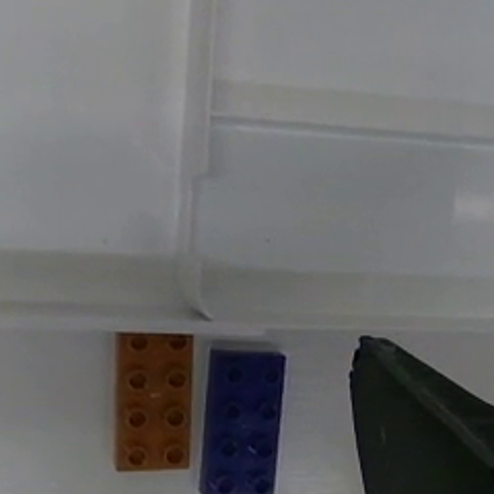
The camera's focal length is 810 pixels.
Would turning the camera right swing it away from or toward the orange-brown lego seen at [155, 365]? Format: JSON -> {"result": "away from"}
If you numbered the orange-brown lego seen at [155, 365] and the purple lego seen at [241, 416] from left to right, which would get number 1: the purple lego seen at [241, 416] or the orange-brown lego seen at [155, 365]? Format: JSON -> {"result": "the orange-brown lego"}
